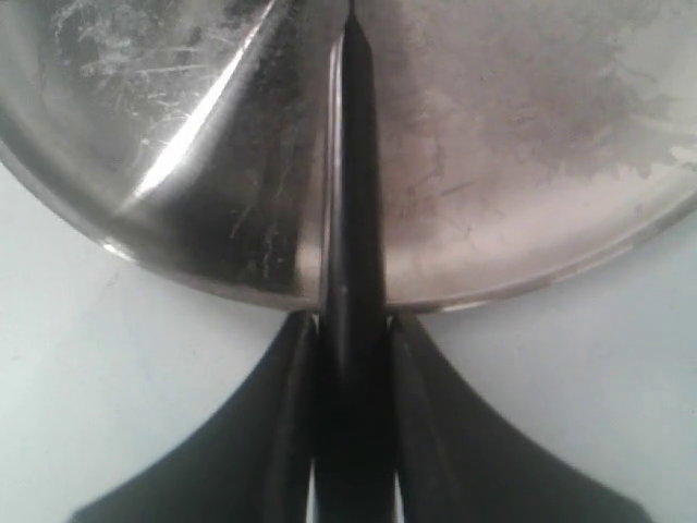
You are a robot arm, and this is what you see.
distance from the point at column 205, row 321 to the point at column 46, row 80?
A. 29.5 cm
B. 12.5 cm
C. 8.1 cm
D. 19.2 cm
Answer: C
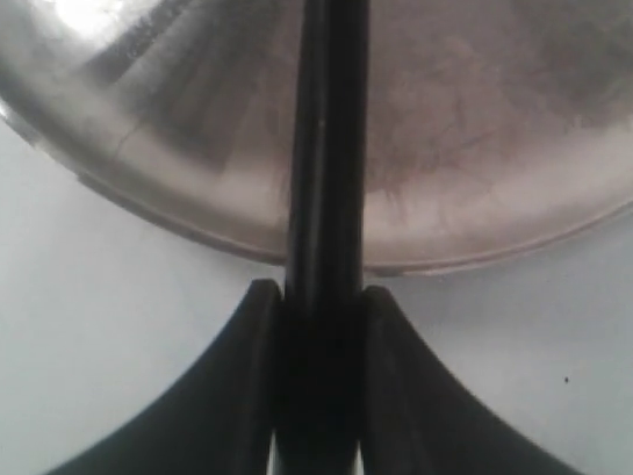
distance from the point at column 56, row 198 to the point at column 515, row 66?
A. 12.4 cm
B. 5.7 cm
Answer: A
